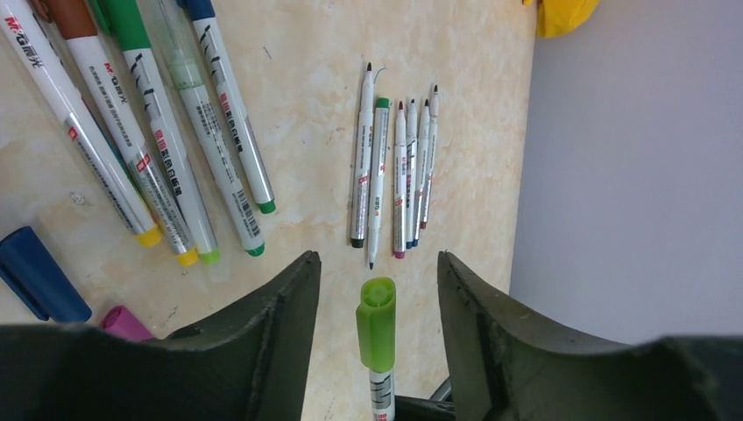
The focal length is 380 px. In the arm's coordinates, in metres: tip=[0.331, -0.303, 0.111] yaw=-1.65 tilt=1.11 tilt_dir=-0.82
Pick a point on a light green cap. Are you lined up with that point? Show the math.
Light green cap: pixel (375, 310)
Spot straight below the gripper: (246, 232)
Gap right in the image ~ -0.024 m (measured in the arm's xy plane; from this camera angle, the point appears right of the landing spot)
Gap up in the image ~ -0.008 m
Image right, in the arm's axes = (cos(yaw), sin(yaw)) = (cos(-1.65), sin(-1.65)) = (-0.079, -0.997)
Image up, in the arm's axes = (-sin(yaw), cos(yaw)) = (0.997, -0.079)
Move = gap right * image right + gap up * image up = -0.024 * (-0.079, -0.997) + (-0.008) * (0.997, -0.079) = (-0.006, 0.025) m
Goal = tip + move = (0.331, -0.303) + (-0.006, 0.025) = (0.325, -0.278) m
Distance to move = sqrt((-0.006)**2 + 0.025**2) = 0.026 m
Lined up (within 0.02 m)? 0.026 >= 0.02, so no
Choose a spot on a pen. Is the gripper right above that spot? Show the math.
Pen: pixel (24, 32)
Spot straight below the gripper: (246, 232)
Gap right in the image ~ -0.080 m
Gap up in the image ~ 0.079 m
Image right, in the arm's axes = (cos(yaw), sin(yaw)) = (cos(-1.65), sin(-1.65)) = (-0.079, -0.997)
Image up, in the arm's axes = (-sin(yaw), cos(yaw)) = (0.997, -0.079)
Move = gap right * image right + gap up * image up = -0.080 * (-0.079, -0.997) + 0.079 * (0.997, -0.079) = (0.085, 0.074) m
Goal = tip + move = (0.331, -0.303) + (0.085, 0.074) = (0.416, -0.229) m
Distance to move = sqrt(0.085**2 + 0.074**2) = 0.113 m
Lined up (within 0.02 m)? 0.113 >= 0.02, so no
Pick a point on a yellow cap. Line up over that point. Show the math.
Yellow cap: pixel (151, 237)
Spot straight below the gripper: (246, 232)
Gap right in the image ~ -0.047 m
Gap up in the image ~ 0.005 m
Image right, in the arm's axes = (cos(yaw), sin(yaw)) = (cos(-1.65), sin(-1.65)) = (-0.079, -0.997)
Image up, in the arm's axes = (-sin(yaw), cos(yaw)) = (0.997, -0.079)
Move = gap right * image right + gap up * image up = -0.047 * (-0.079, -0.997) + 0.005 * (0.997, -0.079) = (0.009, 0.046) m
Goal = tip + move = (0.331, -0.303) + (0.009, 0.046) = (0.340, -0.257) m
Distance to move = sqrt(0.009**2 + 0.046**2) = 0.047 m
Lined up before the move (within 0.02 m)? 0.047 >= 0.02, so no
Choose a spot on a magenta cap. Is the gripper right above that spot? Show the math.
Magenta cap: pixel (122, 324)
Spot straight below the gripper: (246, 232)
Gap right in the image ~ -0.060 m
Gap up in the image ~ -0.030 m
Image right, in the arm's axes = (cos(yaw), sin(yaw)) = (cos(-1.65), sin(-1.65)) = (-0.079, -0.997)
Image up, in the arm's axes = (-sin(yaw), cos(yaw)) = (0.997, -0.079)
Move = gap right * image right + gap up * image up = -0.060 * (-0.079, -0.997) + (-0.030) * (0.997, -0.079) = (-0.025, 0.062) m
Goal = tip + move = (0.331, -0.303) + (-0.025, 0.062) = (0.306, -0.241) m
Distance to move = sqrt((-0.025)**2 + 0.062**2) = 0.067 m
Lined up (within 0.02 m)? 0.067 >= 0.02, so no
